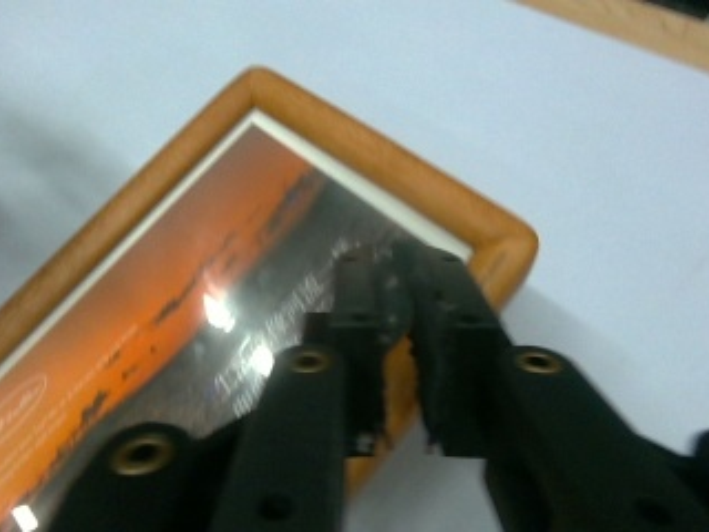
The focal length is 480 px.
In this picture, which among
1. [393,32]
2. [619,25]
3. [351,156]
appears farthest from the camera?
[619,25]

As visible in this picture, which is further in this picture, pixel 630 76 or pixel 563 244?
pixel 630 76

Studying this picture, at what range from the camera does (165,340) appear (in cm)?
14.2

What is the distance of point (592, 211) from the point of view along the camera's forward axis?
21.1 centimetres

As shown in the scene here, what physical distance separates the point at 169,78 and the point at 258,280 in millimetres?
185

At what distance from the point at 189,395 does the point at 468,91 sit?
0.209 m

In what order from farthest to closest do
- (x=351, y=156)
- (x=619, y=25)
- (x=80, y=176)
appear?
(x=619, y=25), (x=80, y=176), (x=351, y=156)

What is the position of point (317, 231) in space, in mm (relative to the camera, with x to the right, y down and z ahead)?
(-11, -10, 145)

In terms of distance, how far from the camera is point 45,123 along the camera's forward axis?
0.251 metres

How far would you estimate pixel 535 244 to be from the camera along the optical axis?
0.129 m

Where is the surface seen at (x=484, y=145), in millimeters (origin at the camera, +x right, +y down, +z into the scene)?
(63, -59, 235)

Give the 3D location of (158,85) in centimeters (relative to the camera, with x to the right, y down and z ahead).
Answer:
(-11.0, -10.1, 26.7)

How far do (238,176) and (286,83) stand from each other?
3.7 centimetres

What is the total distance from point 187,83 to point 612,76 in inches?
9.21

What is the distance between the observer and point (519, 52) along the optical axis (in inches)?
10.92

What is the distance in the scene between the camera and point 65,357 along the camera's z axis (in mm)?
145

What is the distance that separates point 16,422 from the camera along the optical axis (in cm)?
14.1

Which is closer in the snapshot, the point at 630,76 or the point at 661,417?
the point at 661,417

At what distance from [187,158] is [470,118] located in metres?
0.148

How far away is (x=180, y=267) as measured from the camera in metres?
0.150

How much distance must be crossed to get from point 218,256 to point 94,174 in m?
0.123

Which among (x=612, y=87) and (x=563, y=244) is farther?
(x=612, y=87)

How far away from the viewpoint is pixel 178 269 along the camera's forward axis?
0.491 ft
